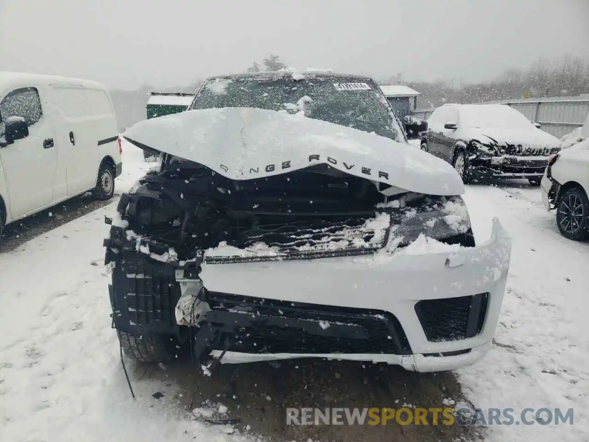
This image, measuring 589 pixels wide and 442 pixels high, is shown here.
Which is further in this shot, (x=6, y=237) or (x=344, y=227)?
(x=6, y=237)

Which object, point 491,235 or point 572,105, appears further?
point 572,105

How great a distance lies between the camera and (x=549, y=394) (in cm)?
249

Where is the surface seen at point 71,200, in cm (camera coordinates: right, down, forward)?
(-410, -38, 768)

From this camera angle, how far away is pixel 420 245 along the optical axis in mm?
2014

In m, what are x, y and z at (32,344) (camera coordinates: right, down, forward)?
(-1.89, 0.89, 3.03)

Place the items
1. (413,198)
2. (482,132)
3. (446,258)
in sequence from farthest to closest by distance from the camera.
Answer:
(482,132) → (413,198) → (446,258)

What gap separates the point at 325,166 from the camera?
7.43 ft

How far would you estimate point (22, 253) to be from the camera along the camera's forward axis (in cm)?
489

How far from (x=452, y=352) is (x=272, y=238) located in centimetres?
108

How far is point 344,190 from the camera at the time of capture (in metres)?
2.56

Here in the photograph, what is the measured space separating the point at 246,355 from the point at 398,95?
81.5ft

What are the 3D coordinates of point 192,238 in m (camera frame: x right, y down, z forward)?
(-0.54, 0.09, 2.24)

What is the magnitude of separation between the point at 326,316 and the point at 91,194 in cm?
697

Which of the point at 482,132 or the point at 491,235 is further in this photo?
the point at 482,132

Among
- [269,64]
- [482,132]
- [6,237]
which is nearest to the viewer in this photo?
[6,237]

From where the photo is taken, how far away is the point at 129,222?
2.29 metres

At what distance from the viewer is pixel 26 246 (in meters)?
5.14

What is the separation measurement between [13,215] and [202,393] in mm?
3854

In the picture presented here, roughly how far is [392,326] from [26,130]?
16.0 ft

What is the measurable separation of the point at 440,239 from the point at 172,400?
5.76ft

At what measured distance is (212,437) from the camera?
2.16m

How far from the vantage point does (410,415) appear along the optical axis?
7.73 feet
